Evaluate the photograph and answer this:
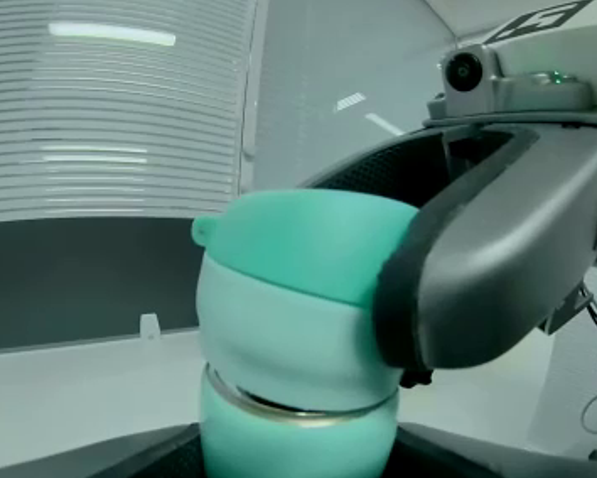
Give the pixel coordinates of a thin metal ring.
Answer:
(295, 414)

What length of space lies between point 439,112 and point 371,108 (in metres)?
0.757

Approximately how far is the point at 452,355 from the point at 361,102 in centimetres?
89.6

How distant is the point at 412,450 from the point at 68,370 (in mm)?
512

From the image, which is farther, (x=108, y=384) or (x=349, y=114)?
(x=349, y=114)

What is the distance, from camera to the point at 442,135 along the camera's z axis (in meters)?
0.112

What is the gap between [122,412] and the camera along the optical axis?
0.769 feet

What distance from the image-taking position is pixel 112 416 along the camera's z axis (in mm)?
224

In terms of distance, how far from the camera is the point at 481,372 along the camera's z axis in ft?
1.306

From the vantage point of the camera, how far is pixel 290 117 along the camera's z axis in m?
0.701

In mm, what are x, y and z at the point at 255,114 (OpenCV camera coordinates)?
(-105, -318, 637)

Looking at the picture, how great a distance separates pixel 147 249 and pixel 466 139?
53.6 cm

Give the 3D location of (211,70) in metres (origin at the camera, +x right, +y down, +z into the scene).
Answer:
(-0.200, -0.412, 0.569)

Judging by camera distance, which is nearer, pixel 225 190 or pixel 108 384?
pixel 108 384

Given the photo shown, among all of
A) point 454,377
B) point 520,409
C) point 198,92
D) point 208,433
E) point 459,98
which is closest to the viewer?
point 208,433

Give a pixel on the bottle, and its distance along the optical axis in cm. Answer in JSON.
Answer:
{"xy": [292, 468], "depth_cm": 4.2}

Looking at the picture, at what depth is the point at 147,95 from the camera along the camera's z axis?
19.32 inches

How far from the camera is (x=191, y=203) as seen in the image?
1.818 ft

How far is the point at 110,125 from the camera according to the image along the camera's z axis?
17.75 inches

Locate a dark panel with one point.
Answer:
(27,282)
